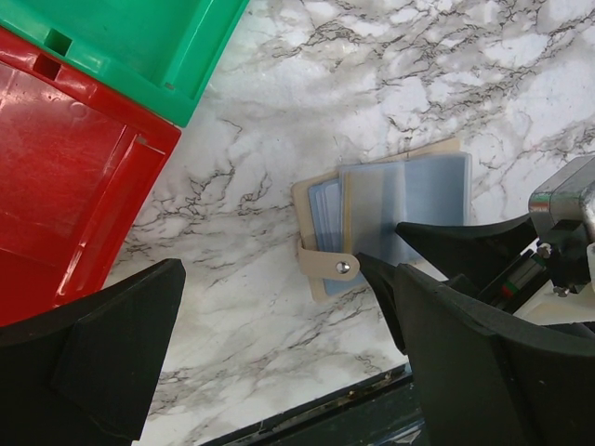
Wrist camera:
Prompt: Does the direction the gripper faces take it within 0.05 m of the green tray @ x=155, y=50? (Y/N)
Response: N.

Prompt: I need the distance between the fingertips and the red tray @ x=84, y=152. Measure in meters. Leave out the unit.
Response: 0.145

